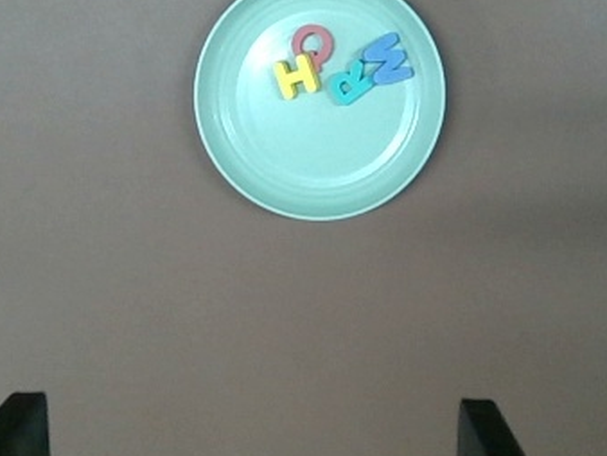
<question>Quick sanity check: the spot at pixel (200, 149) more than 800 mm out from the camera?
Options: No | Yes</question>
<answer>No</answer>
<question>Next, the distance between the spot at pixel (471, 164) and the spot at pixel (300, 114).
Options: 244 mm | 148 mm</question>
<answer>148 mm</answer>
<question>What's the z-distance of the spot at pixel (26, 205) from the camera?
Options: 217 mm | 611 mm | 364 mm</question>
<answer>611 mm</answer>
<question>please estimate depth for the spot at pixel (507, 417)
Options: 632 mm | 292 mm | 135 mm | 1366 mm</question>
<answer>632 mm</answer>
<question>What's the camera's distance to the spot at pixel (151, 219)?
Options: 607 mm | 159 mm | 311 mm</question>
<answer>607 mm</answer>
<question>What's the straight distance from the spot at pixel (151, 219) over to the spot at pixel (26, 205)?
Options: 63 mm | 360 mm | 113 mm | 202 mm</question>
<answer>113 mm</answer>
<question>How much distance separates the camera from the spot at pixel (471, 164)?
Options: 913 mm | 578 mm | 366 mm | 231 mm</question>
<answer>578 mm</answer>
